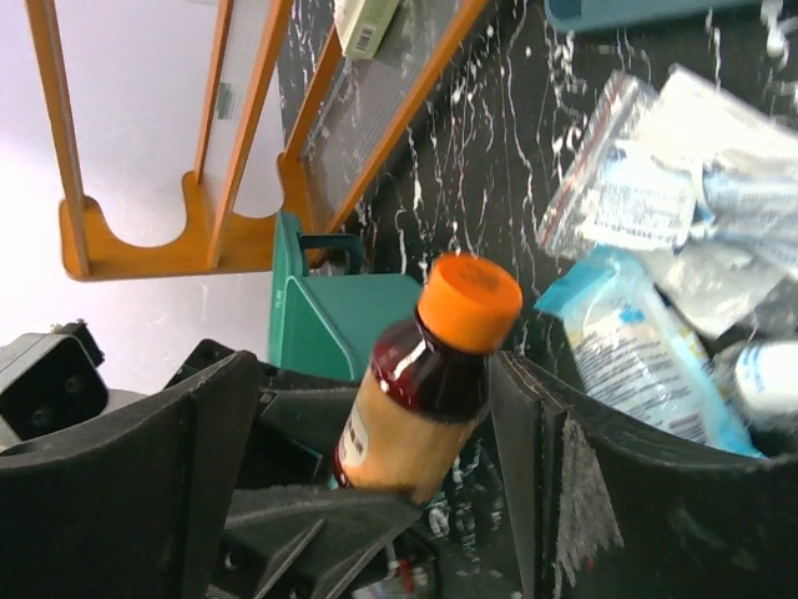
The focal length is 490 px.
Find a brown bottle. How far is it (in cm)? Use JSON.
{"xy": [419, 406], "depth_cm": 14.9}
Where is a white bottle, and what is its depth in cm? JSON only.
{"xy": [754, 374], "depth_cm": 21.1}
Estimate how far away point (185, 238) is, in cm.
59.2
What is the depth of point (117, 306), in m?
0.700
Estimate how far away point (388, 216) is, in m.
0.527
